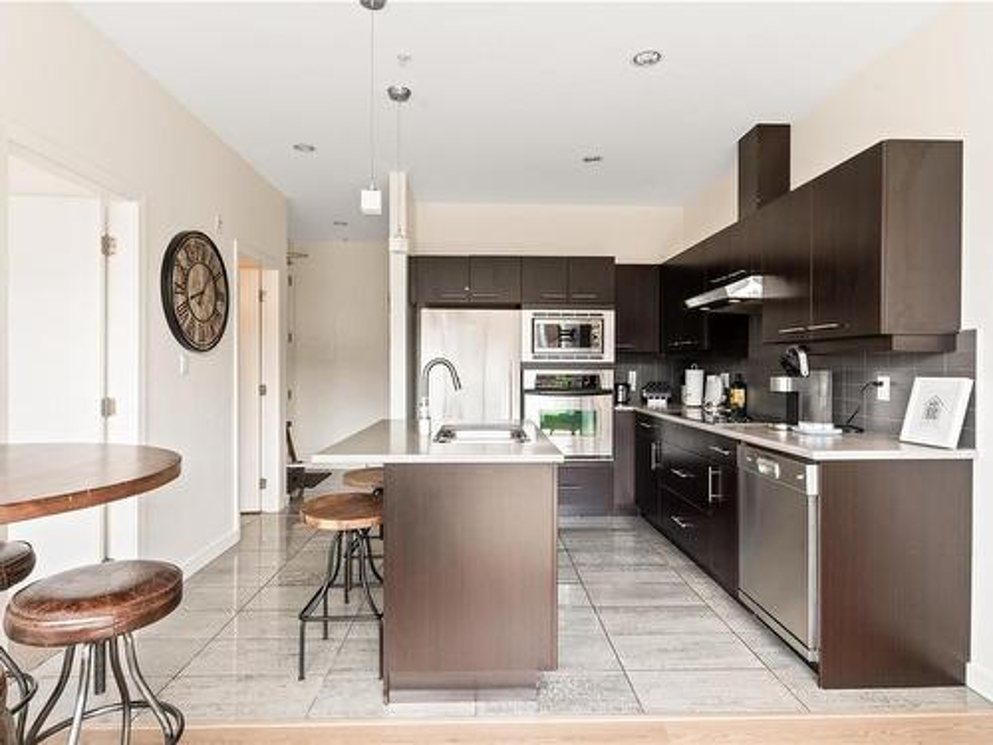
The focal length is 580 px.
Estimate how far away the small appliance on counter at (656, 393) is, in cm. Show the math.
Edge pixels: (640, 395), (671, 395)
True span ≈ 26.3 cm
Apparent span = 671 - 640 = 31 px
Depth = focal length × true span / apparent span = 580 × 26.3 / 31 = 492.1 cm
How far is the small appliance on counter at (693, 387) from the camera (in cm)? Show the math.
Edge pixels: (695, 367), (692, 407)
True span ≈ 32.9 cm
Apparent span = √((695 - 692)² + (407 - 367)²) = 40 px
Depth = focal length × true span / apparent span = 580 × 32.9 / 40 = 477.1 cm
